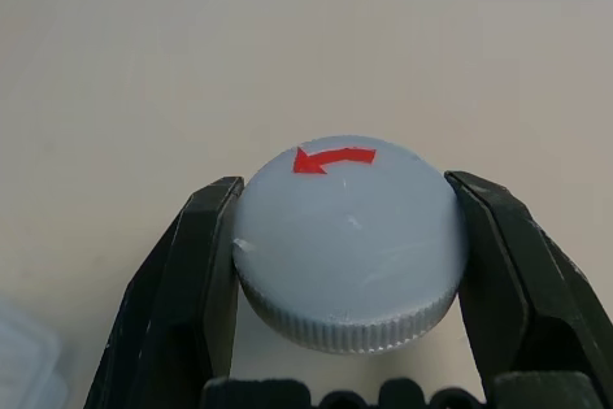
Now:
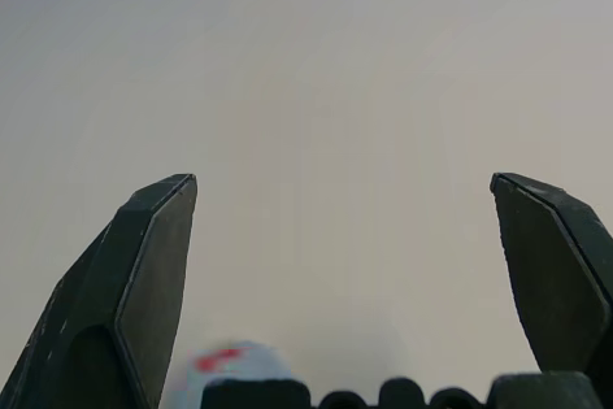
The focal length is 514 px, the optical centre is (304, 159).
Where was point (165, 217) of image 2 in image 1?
on the gripper
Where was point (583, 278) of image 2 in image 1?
on the gripper
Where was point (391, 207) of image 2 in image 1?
[539, 103]
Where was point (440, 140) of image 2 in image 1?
[605, 29]
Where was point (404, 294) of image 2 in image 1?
[565, 218]
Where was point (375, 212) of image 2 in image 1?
[517, 107]
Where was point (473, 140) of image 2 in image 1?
out of view
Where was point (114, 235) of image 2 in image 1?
on the gripper
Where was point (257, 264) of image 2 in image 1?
hidden
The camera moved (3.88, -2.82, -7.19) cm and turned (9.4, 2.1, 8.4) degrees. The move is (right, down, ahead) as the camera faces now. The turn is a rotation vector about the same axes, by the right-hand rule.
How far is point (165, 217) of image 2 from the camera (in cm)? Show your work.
Match in image 1: it moves with the camera, so can't triangulate
Estimated depth ≈ 10.3 cm
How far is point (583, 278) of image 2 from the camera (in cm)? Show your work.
Match in image 1: it moves with the camera, so can't triangulate
Estimated depth ≈ 8.6 cm
